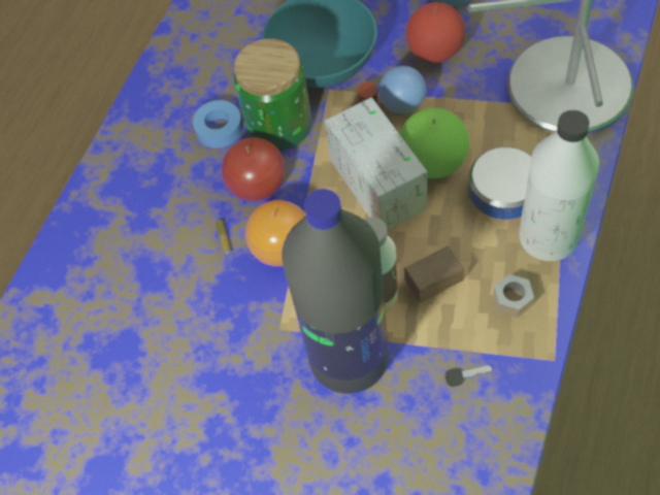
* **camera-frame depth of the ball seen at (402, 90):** 1154 mm
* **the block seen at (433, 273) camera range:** 1051 mm
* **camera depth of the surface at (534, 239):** 1055 mm
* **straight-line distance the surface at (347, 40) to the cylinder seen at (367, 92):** 103 mm
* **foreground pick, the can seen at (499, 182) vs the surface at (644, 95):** the can seen at (499, 182)
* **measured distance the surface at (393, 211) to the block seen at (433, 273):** 91 mm
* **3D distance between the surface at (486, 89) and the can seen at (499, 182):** 170 mm
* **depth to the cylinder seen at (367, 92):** 1197 mm
